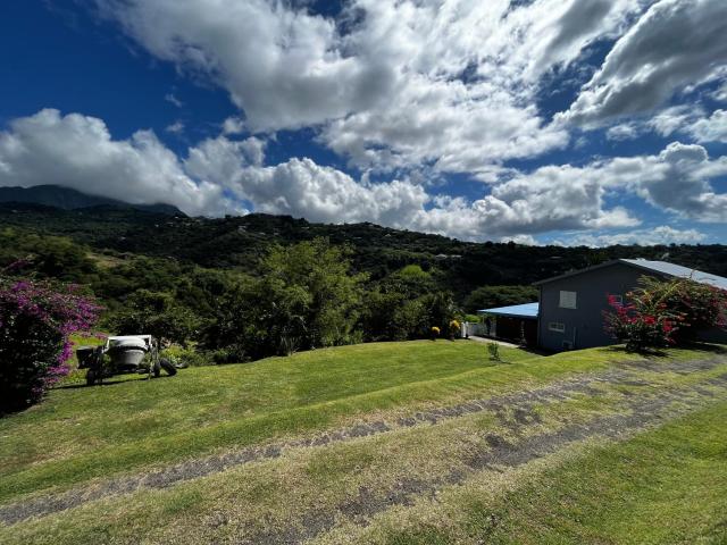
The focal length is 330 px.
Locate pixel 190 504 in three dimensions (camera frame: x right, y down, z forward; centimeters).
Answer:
(-176, 236, 339)

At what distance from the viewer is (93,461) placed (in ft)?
14.1

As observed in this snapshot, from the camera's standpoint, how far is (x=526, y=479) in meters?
3.88

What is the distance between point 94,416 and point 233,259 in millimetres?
77803

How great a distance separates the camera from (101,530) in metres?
3.07

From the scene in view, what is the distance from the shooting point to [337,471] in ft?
12.9

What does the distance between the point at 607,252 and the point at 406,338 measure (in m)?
43.3

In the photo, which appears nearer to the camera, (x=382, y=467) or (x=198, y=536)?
(x=198, y=536)

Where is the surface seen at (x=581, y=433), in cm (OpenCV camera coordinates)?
(329, 243, 505)

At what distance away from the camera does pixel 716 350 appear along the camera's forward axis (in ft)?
39.4

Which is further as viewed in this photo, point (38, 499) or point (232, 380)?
point (232, 380)

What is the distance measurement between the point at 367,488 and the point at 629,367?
8.61 meters

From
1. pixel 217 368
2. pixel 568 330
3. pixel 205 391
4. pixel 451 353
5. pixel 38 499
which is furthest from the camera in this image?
pixel 568 330

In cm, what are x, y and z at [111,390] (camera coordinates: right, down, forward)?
(-601, 281, 798)

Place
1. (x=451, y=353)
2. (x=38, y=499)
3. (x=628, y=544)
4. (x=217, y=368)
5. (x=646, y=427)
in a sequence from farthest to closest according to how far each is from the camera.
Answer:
(x=451, y=353)
(x=217, y=368)
(x=646, y=427)
(x=38, y=499)
(x=628, y=544)

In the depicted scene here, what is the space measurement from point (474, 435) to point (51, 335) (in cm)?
830

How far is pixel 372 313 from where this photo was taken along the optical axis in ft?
68.6

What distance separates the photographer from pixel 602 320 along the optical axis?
60.6 ft

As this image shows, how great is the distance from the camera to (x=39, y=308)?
6539mm

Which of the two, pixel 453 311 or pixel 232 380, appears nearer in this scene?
pixel 232 380

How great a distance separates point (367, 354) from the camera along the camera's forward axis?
14.7 metres

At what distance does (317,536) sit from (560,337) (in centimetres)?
2201

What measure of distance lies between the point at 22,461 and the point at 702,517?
8.10 m
